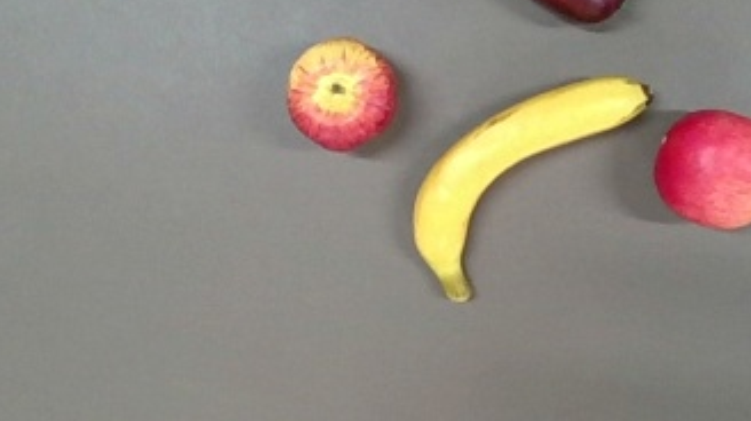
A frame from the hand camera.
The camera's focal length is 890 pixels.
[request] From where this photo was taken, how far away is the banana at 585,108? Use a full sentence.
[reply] The estimated depth of the banana at 585,108 from the camera is 57.0 centimeters.
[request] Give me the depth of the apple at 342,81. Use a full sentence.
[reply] Looking through the camera, the apple at 342,81 is about 55.4 centimeters away.
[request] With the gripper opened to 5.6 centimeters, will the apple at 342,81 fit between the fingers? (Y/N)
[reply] N
